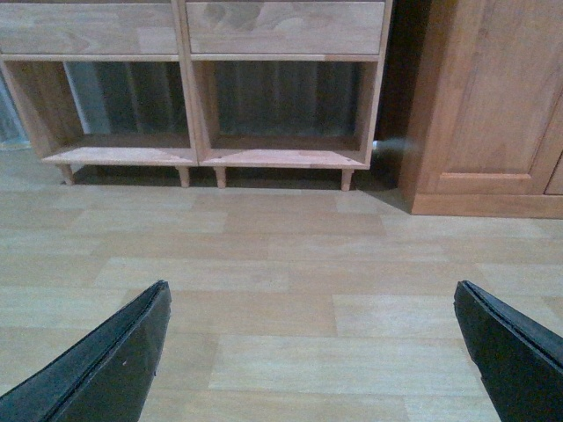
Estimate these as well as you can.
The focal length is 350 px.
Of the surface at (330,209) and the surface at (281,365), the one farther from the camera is the surface at (330,209).
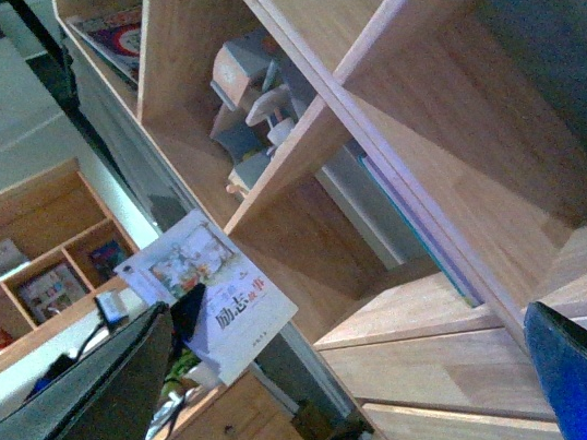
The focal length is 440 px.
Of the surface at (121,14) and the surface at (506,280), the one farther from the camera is the surface at (121,14).
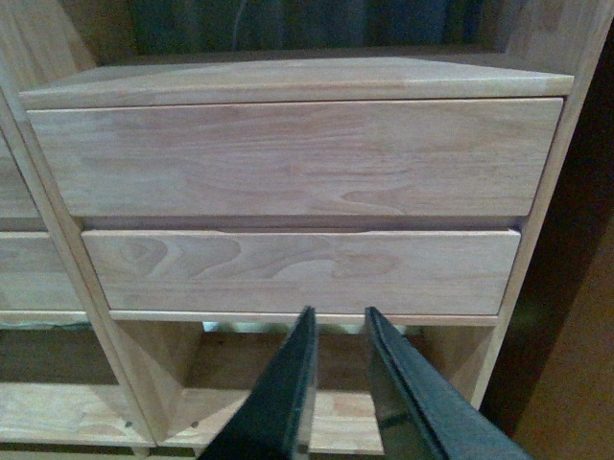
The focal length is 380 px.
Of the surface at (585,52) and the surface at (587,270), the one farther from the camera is the surface at (587,270).
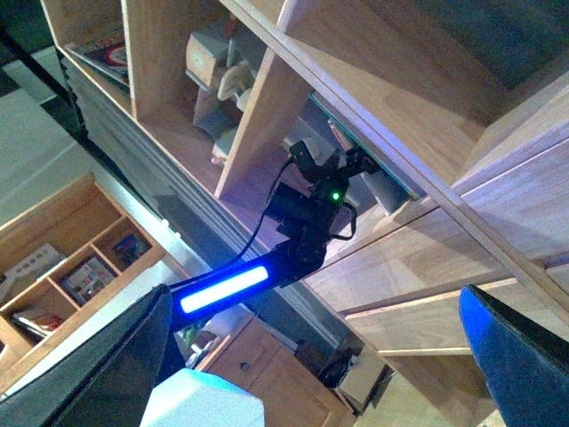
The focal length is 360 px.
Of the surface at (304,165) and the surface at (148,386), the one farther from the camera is the surface at (304,165).
